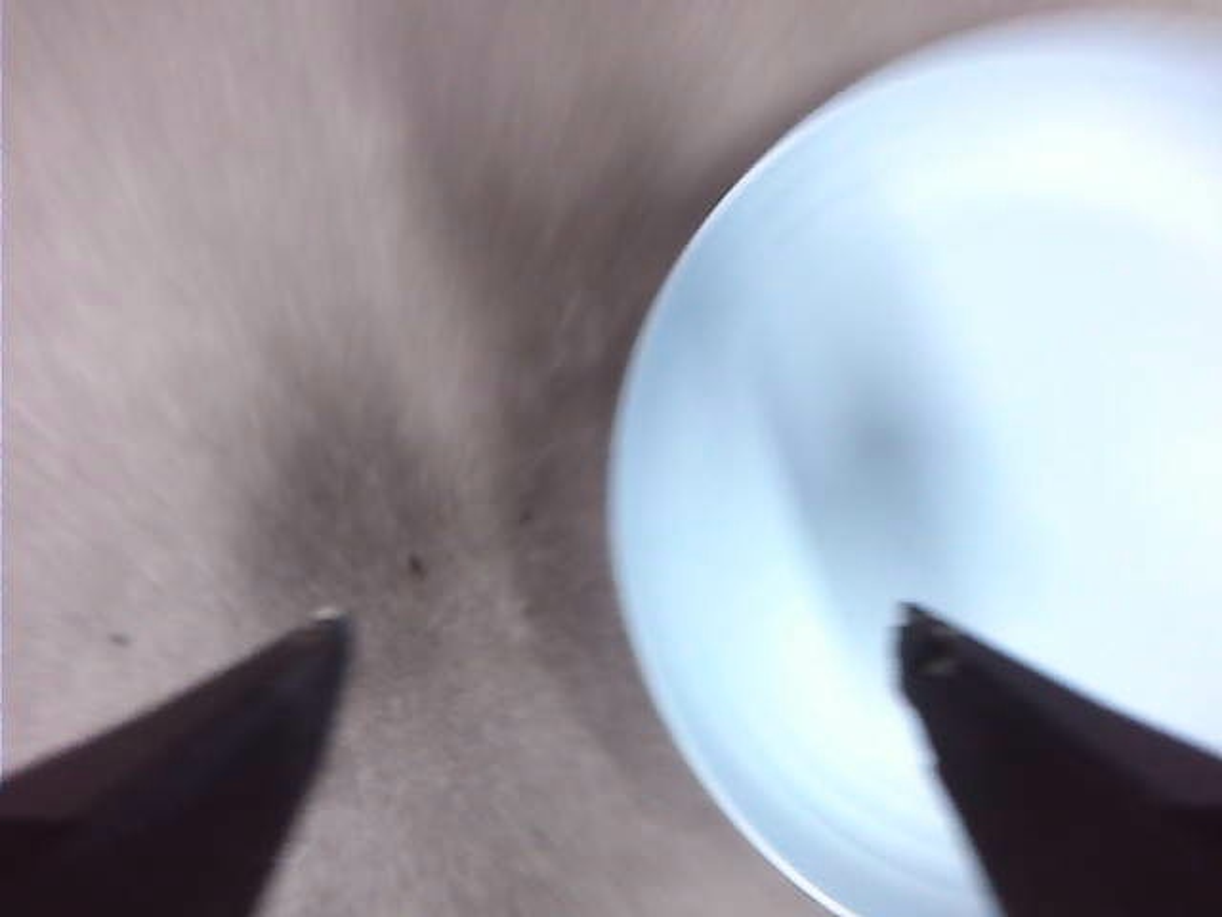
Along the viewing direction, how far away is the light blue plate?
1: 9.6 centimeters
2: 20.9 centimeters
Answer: 2
